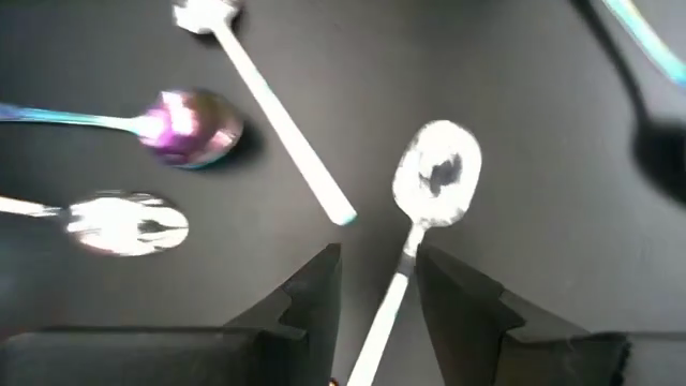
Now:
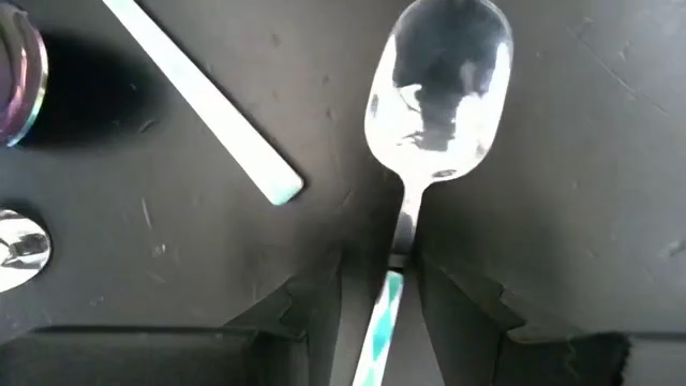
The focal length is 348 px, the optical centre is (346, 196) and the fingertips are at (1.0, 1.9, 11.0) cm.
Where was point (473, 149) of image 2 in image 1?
[454, 208]
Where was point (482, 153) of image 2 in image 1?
[462, 214]
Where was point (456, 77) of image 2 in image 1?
[447, 166]
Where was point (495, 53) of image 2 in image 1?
[470, 161]
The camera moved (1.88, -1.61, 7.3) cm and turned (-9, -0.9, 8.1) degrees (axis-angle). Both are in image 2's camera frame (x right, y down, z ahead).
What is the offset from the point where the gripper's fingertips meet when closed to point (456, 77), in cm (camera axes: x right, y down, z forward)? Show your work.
In image 1: (447, 166)
Lens distortion: small
Corrected for the turn = (447, 166) rotated by (9, 0.9, -8.1) degrees = (447, 95)
Shift in y = 95 − 77 = 18 px
Pixels from centre = 95 − 196 = -101 px
Depth = (focal length × move down − pixels from centre × move ahead) ÷ shift = (348 × (-1.61) − (-101) × 7.3) ÷ 18 = (-560.28 − (-737.3)) ÷ 18 = 177.02 ÷ 18 = 9.8 cm
Right of the camera = (x − centre x) × depth ÷ focal length = (456 − 346) × 9.8 ÷ 348 = 3.1 cm
Down from the camera = (y − centre y) × depth ÷ focal length = (77 − 196) × 9.8 ÷ 348 = -3.4 cm
Offset = (right, down, depth) − fingertips = (3.1, -3.4, 9.8) − (1.0, 1.9, 11.0) = (2.1, -5.3, -1.2) cm
Between the fingers? no
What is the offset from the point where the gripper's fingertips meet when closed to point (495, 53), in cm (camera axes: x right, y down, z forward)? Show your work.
In image 1: (470, 161)
Lens distortion: small, but the shift is too small to rely on once the turn is undone
Depth ≈ 9.4 cm
Right of the camera = (x − centre x) × depth ÷ focal length = (495 − 346) × 9.4 ÷ 348 = 4.0 cm
Down from the camera = (y − centre y) × depth ÷ focal length = (53 − 196) × 9.4 ÷ 348 = -3.9 cm
Offset = (right, down, depth) − fingertips = (4.0, -3.9, 9.4) − (1.0, 1.9, 11.0) = (3.0, -5.8, -1.6) cm
Between the fingers? no
